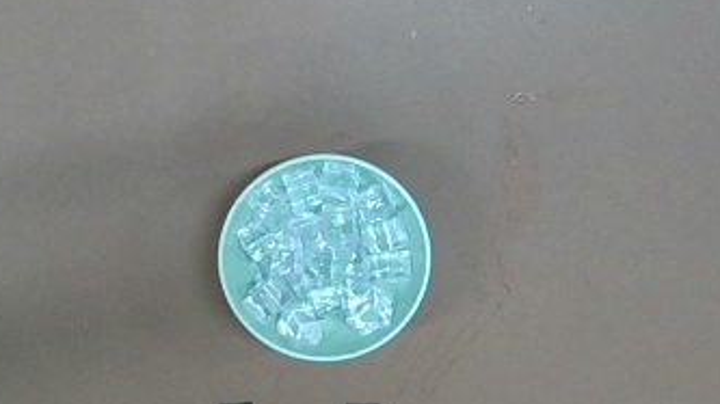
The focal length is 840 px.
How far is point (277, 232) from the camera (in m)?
0.54
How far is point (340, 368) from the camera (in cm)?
59.3
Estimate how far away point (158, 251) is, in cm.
57.9
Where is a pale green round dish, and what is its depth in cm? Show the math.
Location: (340, 346)
Opposite edges: (219, 258), (431, 258)
Span in pixels = 431 - 219 = 212 px
Real span ≈ 13.5 cm
Depth = focal length × real span / span in pixels = 840 × 13.5 / 212 = 53.5 cm
